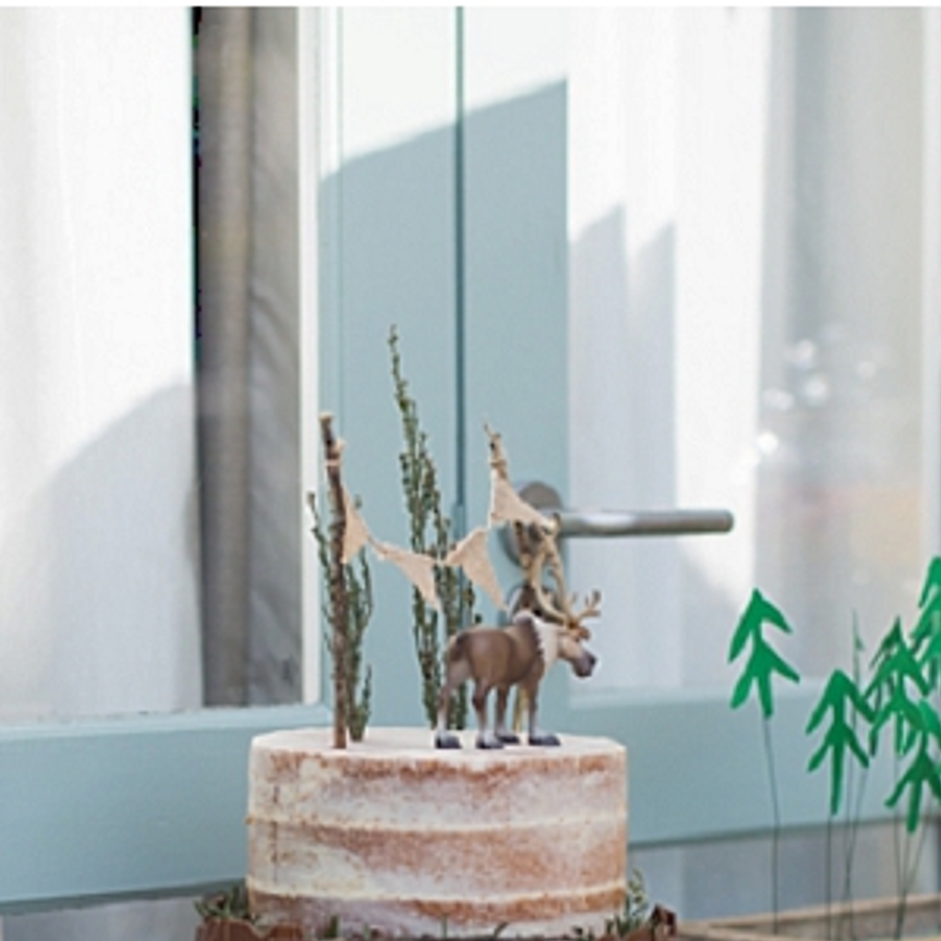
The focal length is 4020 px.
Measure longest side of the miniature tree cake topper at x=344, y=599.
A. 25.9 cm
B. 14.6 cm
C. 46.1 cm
B.
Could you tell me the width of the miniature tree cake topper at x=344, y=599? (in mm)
21 mm
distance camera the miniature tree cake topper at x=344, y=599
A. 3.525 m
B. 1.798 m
B.
